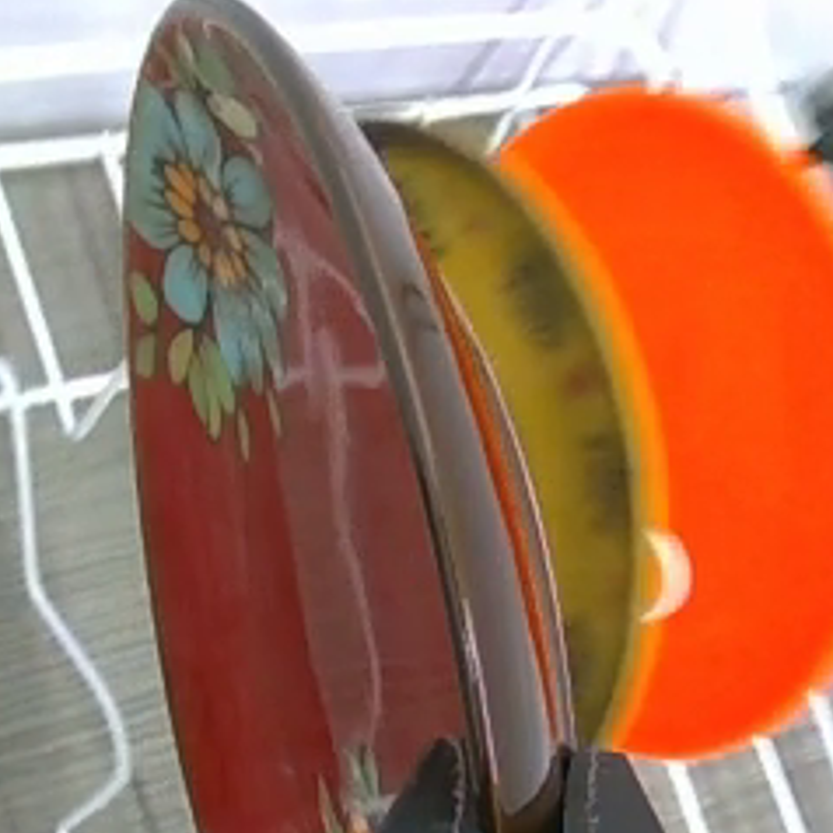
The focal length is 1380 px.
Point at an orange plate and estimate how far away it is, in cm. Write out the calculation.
Location: (733, 253)
Edges: (669, 96), (790, 718)
Apparent size = sqrt((790 - 669)**2 + (718 - 96)**2) = 634 px
Real size ~ 13.4 cm
Depth = focal length * real size / apparent size = 1380 * 13.4 / 634 = 29.2 cm
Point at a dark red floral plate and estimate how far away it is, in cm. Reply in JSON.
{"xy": [334, 505], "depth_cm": 15.8}
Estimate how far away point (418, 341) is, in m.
0.121
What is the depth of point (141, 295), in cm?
20.8
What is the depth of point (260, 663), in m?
0.194
